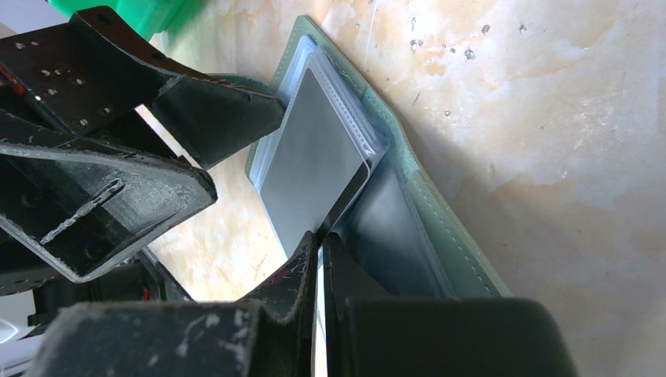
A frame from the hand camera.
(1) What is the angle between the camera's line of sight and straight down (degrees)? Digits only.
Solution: 50
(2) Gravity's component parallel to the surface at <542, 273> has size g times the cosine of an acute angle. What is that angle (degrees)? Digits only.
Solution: 90
